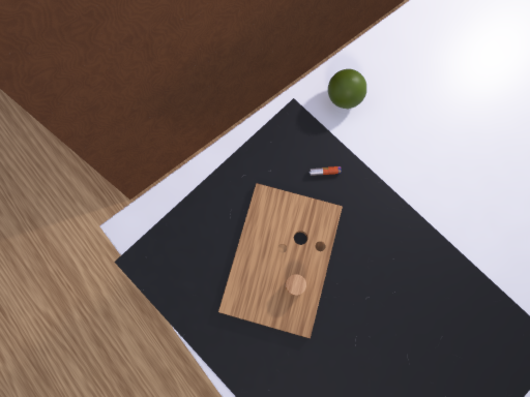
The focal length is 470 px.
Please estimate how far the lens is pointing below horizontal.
76 deg

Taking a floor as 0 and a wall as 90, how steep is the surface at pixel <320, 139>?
0 deg

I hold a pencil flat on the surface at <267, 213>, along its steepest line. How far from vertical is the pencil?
90 deg

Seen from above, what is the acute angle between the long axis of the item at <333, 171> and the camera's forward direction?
85 deg

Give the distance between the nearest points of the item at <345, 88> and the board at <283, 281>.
6 inches

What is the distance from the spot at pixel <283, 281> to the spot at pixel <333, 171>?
7 inches

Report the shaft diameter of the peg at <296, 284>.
1 inch

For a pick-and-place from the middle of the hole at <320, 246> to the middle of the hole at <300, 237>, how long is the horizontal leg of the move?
1 inch

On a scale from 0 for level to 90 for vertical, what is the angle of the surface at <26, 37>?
90 deg

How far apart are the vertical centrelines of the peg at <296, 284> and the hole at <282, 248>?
2 inches

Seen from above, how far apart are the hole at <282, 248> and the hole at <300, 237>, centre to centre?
1 inch

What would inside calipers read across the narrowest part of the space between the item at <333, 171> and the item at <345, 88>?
3 inches

